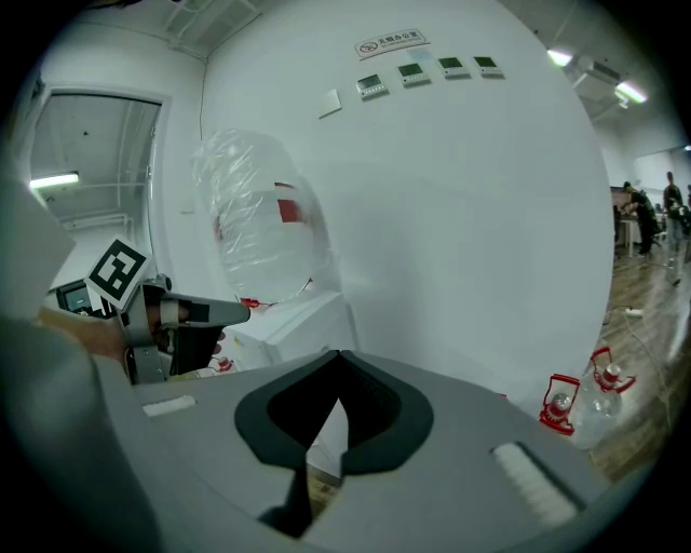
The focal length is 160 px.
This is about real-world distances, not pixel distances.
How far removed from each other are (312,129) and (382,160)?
27.2 centimetres

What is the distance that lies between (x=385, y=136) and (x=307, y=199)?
282 millimetres

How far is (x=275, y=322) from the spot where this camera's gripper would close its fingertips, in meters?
0.259

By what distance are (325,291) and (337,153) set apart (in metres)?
0.417

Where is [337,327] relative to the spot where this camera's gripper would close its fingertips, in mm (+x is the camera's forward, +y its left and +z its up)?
(317, 13, -89)

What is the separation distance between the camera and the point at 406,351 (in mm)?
471

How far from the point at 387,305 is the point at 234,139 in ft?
1.945

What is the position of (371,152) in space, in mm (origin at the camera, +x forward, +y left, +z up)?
(382, -74, 333)

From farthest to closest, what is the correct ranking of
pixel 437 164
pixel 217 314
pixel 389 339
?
pixel 389 339 → pixel 437 164 → pixel 217 314

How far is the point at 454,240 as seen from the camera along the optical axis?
0.356m

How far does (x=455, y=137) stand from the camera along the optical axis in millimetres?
290

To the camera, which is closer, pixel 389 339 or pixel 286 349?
pixel 286 349

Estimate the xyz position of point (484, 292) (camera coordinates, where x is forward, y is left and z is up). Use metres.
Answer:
(0.345, -0.359, -0.045)

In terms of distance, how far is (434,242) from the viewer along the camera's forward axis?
0.377m

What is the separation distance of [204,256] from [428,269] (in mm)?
1114

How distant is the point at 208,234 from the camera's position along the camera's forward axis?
72.4cm

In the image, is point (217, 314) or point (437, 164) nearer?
point (217, 314)

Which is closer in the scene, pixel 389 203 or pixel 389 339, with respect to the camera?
pixel 389 203

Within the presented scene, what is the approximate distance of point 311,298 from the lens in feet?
1.416

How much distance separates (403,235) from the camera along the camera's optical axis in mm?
405

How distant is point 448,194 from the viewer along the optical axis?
1.103 feet

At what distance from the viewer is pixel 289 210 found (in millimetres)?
355

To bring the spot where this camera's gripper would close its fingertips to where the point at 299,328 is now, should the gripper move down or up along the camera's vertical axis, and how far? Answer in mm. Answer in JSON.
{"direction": "down", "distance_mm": 55}

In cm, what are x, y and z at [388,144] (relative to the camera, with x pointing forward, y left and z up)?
(35.9, -11.5, 34.8)

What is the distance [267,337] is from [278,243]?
0.639ft

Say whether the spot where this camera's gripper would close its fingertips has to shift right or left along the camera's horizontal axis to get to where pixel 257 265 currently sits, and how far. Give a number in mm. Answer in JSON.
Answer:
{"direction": "left", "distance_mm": 181}

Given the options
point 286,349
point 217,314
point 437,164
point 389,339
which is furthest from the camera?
point 389,339
